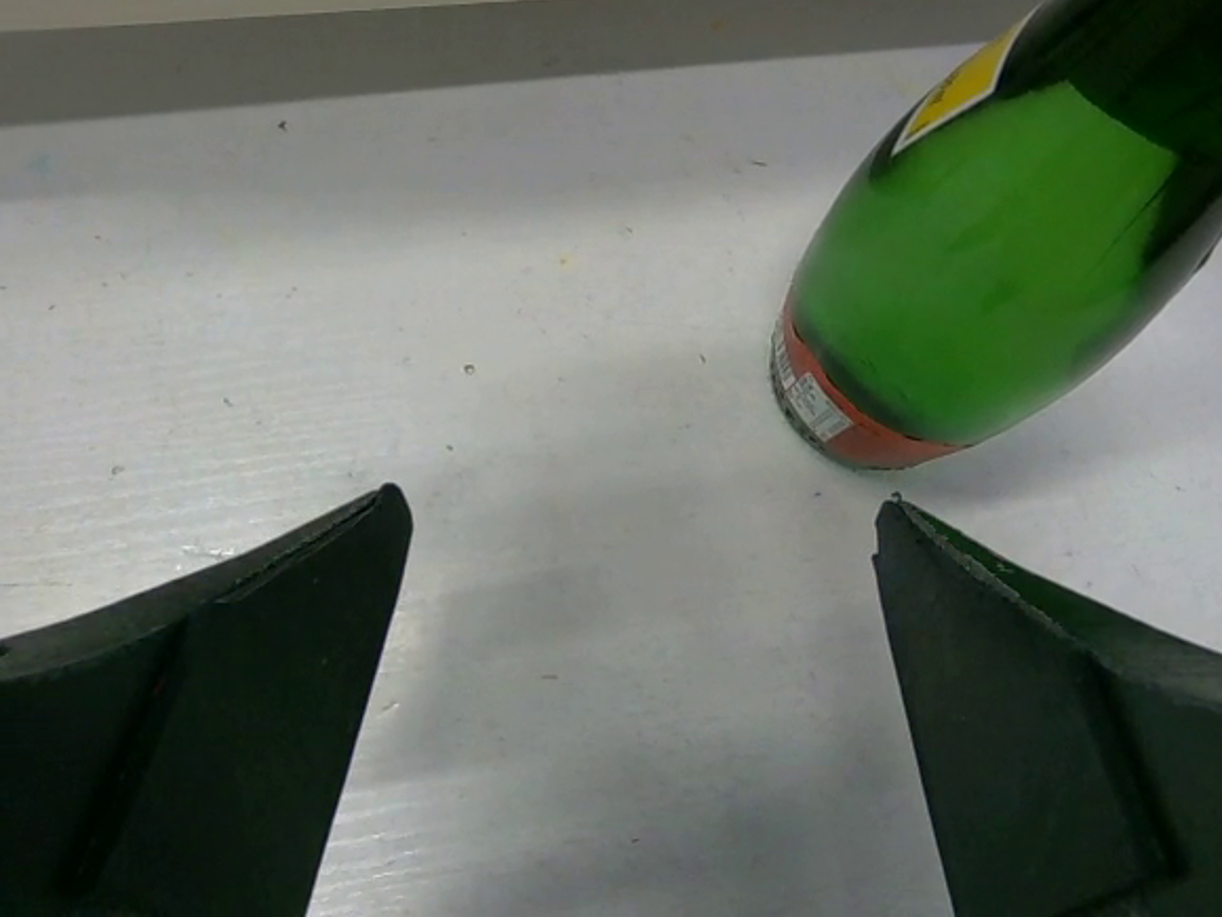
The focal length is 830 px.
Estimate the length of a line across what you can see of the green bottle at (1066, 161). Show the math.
True size ≈ 5.6 cm
Edges: (967, 62), (1186, 281)
Apparent size = √((1186 - 967)² + (281 - 62)²) = 310 px
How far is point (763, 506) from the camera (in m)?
0.226
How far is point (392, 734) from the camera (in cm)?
19.0
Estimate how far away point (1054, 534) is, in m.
0.240
